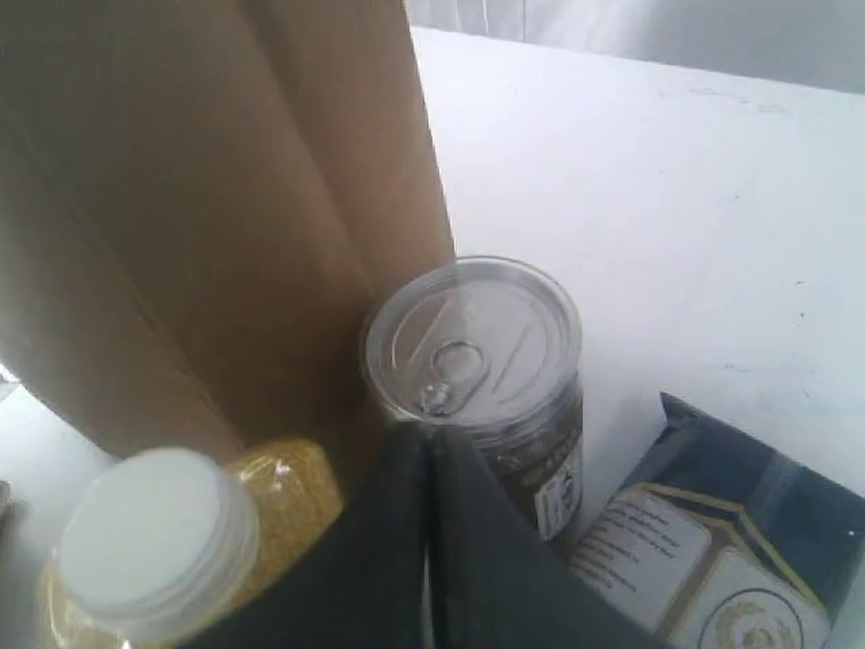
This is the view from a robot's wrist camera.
how much do i slide the jaws over and up or down so they're lined up on the yellow bottle at column 175, row 540
[millimeters] Answer: Left 55 millimeters; down 29 millimeters.
The distance from the gripper fingertips to the can at column 472, row 354 is what? [millimeters] Answer: Approx. 103 millimeters.
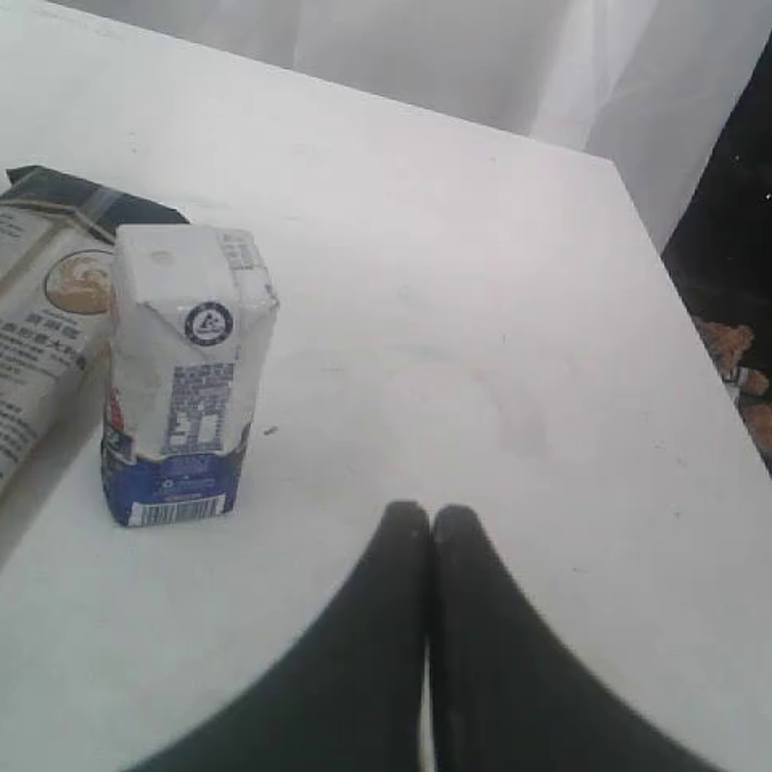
The distance from the gripper fingertips to the carton at column 184, row 373 is what? [millimeters] Answer: Approx. 151 millimeters.
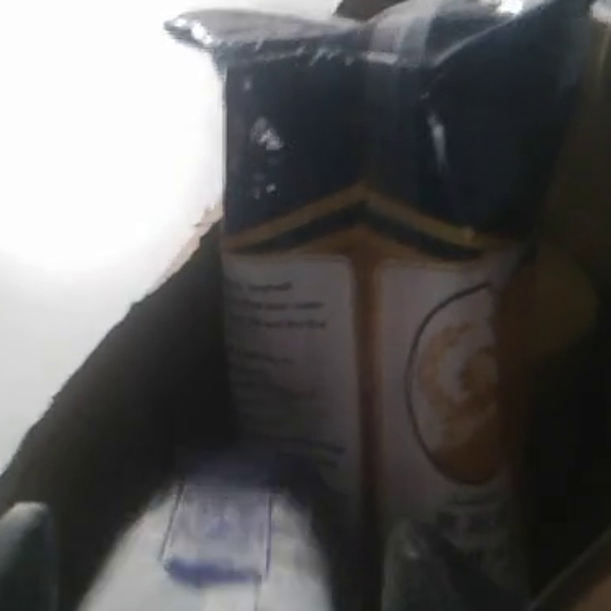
The distance from the gripper fingertips to the packet at column 374, row 245 is what? [millimeters] Answer: Approx. 76 millimeters.
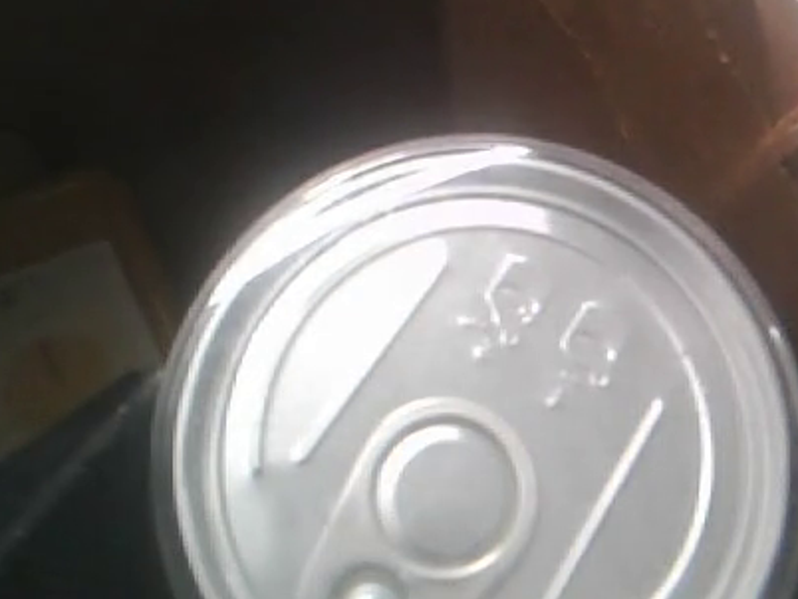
The distance from the gripper fingertips to the pull-tab metal can at column 481, row 439 is what? [millimeters] Answer: Approx. 34 millimeters.
